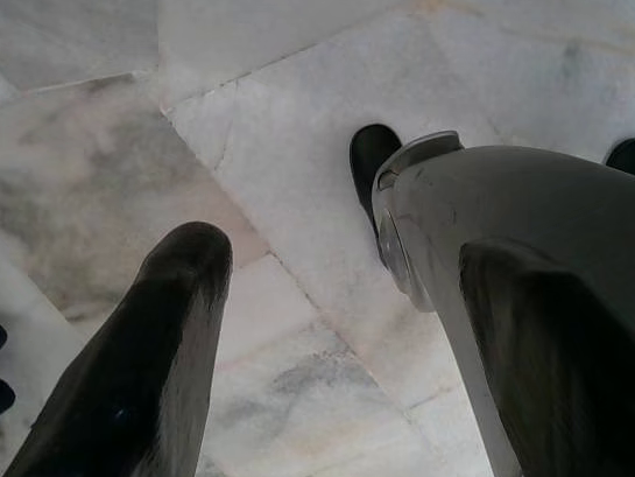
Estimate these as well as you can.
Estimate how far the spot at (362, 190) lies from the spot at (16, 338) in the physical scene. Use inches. Straight-line distance, the spot at (16, 338) to the spot at (362, 190): 21.7in.
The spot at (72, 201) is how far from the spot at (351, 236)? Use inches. The spot at (72, 201) lies at a distance from the spot at (351, 236) of about 15.0in.
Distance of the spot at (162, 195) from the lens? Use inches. From the viewpoint of this photo, the spot at (162, 195) is 24.6in away.
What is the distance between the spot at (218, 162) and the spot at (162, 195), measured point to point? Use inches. The 3D distance between the spot at (218, 162) and the spot at (162, 195) comes to 3.5in.
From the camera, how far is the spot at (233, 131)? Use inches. The spot at (233, 131) sits 23.7in from the camera.
